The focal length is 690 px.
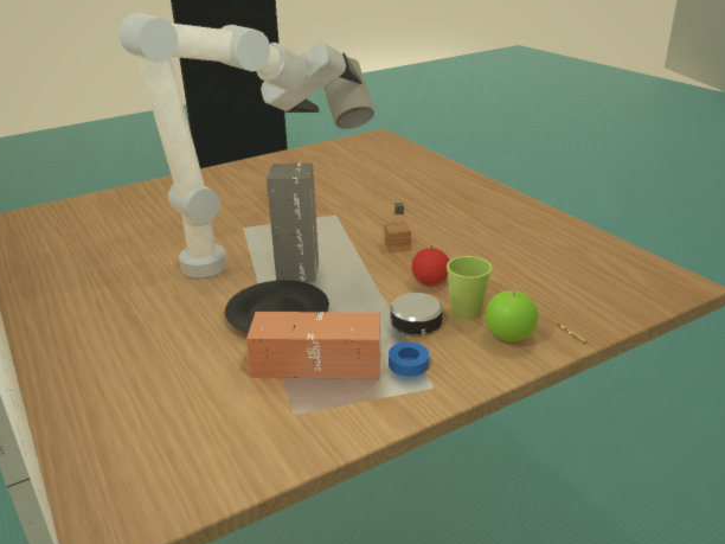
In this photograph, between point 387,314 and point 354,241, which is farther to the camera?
point 354,241

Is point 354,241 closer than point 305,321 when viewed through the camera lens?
No

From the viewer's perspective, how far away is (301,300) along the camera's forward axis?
1.20 m

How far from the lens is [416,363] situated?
101.8 cm

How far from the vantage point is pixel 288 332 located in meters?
1.00

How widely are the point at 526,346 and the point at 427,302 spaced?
171 millimetres

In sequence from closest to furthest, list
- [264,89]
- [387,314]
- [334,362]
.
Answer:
1. [334,362]
2. [387,314]
3. [264,89]

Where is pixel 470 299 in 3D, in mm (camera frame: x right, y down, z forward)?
(175, 44, 1121)

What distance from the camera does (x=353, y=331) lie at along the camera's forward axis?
100.1 centimetres

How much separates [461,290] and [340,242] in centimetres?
36.6

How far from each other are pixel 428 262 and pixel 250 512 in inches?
21.85

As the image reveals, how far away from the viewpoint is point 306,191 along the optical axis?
3.877 feet

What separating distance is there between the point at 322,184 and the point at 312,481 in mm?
953

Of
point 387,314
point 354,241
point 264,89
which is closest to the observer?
point 387,314

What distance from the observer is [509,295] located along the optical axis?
1.07 m

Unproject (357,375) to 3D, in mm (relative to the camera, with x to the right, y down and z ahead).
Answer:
(-8, 151, 1015)

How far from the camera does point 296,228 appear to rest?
47.92 inches

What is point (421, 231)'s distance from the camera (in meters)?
1.44

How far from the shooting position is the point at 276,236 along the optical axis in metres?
1.23

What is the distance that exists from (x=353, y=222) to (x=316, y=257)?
0.22 m

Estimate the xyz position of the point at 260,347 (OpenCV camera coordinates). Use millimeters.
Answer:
(-149, 110, 998)

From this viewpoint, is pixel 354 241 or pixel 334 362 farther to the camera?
pixel 354 241

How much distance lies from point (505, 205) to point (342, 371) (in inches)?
27.43
